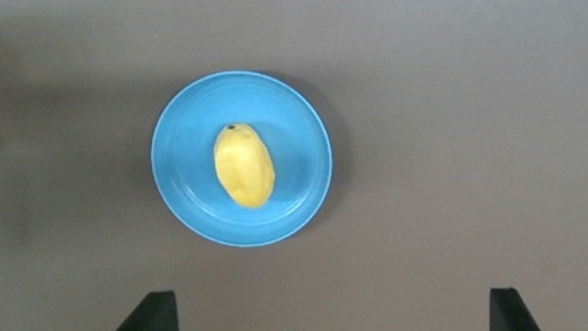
**Measured horizontally, which side edge of the photo is a shorter distance from the plate at column 187, row 186: right or left?**
left

**If the picture stays fixed, which way must the frame move to put the plate at column 187, row 186 in the centre, right or left?**
left

**If only a small patch of counter is free, is the plate at column 187, row 186 the worse one to put there rather than the potato?**
yes

**If a gripper can open just wide enough to grasp the potato, can it open wide enough to grasp the plate at column 187, row 186?**
no

